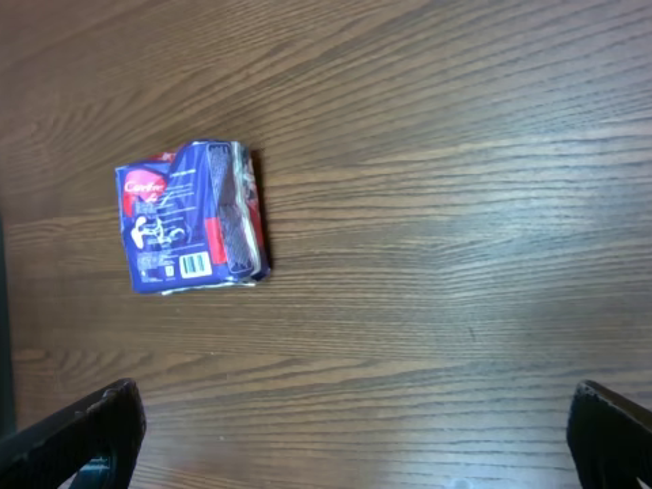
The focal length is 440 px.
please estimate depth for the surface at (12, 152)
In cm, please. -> Roughly 59.5cm from the viewpoint.
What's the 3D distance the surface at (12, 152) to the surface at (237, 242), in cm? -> I'd say 41.7cm.
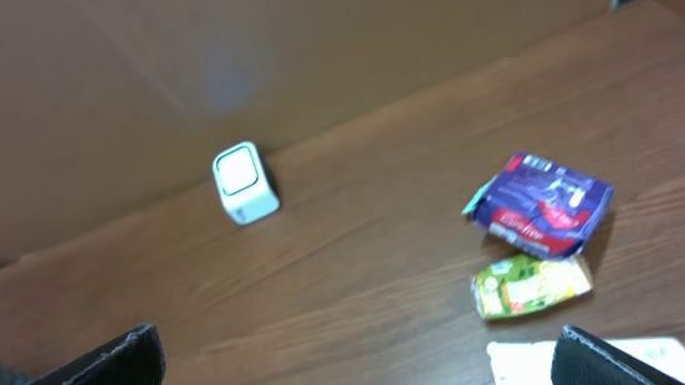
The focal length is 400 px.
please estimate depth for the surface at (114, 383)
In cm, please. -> Roughly 7.8cm from the viewpoint.
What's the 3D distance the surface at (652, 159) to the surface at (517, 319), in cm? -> I'd say 29.9cm.
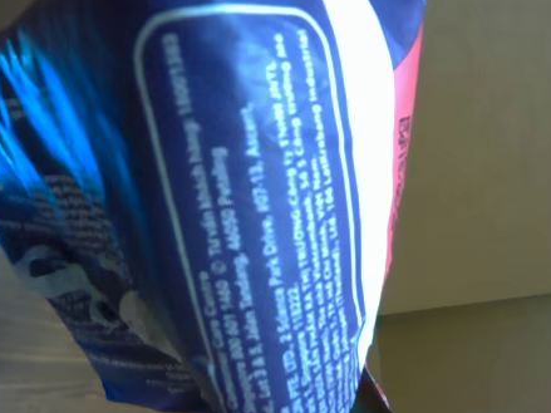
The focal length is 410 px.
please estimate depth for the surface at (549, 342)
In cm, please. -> Roughly 69.4cm from the viewpoint.
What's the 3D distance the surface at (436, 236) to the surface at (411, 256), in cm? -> I'd say 6.5cm.
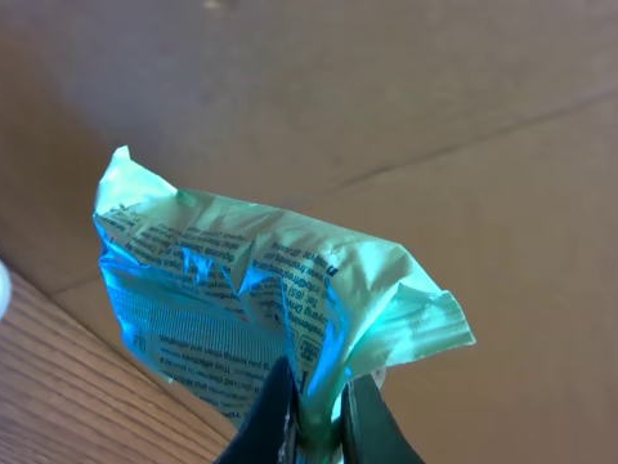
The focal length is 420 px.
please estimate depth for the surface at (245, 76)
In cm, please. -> Roughly 18.8cm from the viewpoint.
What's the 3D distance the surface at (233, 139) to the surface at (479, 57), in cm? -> I'd say 11.8cm.
